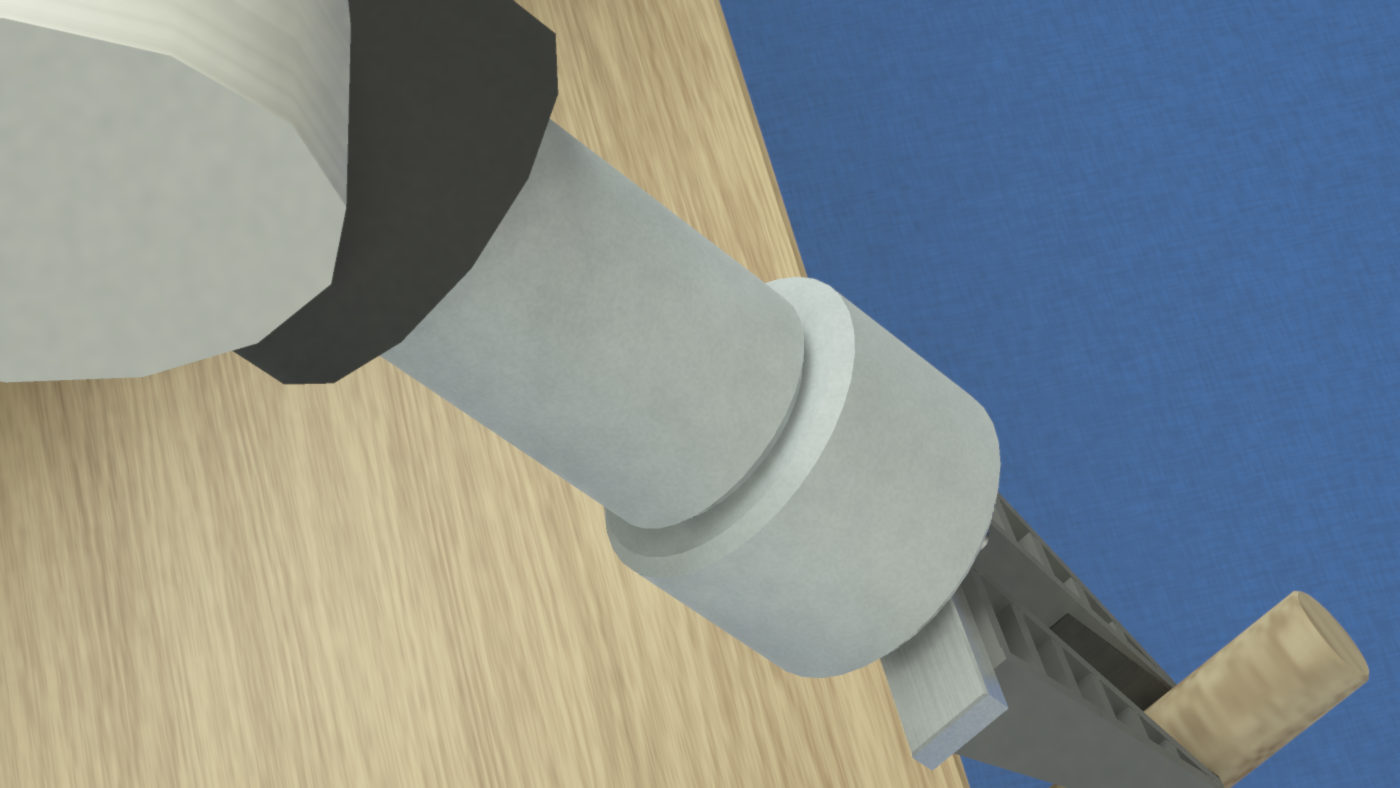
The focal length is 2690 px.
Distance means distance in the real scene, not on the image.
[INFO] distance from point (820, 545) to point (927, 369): 41 mm
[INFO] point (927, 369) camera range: 456 mm
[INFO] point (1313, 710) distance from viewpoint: 504 mm
